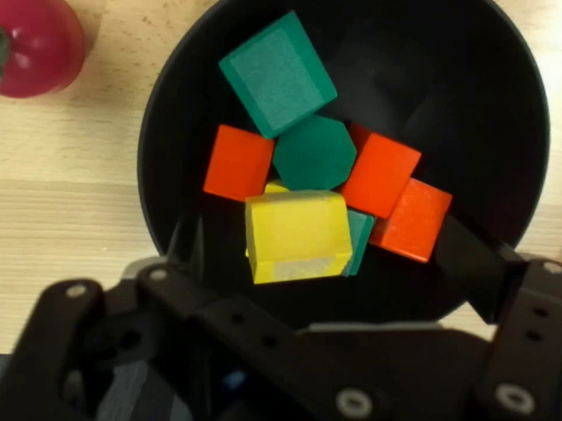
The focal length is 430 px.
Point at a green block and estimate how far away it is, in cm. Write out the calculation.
Position in the image: (272, 69)
Edges: (255, 36), (304, 116)
Size in pixels = sqrt((304 - 255)**2 + (116 - 36)**2) = 94 px
Real size ~ 3.9 cm
Depth = focal length * real size / size in pixels = 430 * 3.9 / 94 = 17.8 cm
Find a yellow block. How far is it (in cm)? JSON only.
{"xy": [295, 220], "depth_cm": 18.1}
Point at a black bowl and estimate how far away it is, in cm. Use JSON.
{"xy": [428, 60], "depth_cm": 20.8}
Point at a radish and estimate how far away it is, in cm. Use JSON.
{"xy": [4, 44], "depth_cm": 15.6}
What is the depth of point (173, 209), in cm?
19.8
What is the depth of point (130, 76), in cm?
22.6
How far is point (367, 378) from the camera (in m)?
0.073
